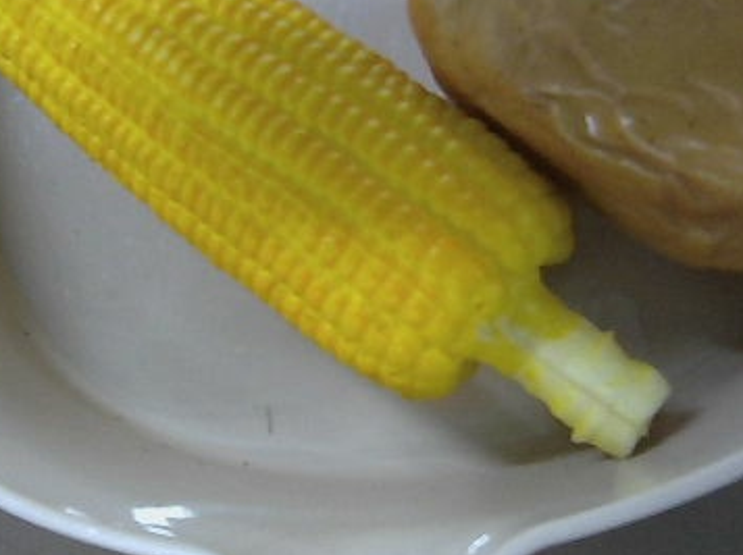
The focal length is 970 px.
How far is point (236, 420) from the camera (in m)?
0.21
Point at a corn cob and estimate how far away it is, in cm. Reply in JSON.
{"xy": [331, 183], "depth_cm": 17.0}
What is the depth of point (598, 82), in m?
0.15
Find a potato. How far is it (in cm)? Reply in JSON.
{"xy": [739, 73], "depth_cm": 15.0}
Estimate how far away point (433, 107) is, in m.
0.17
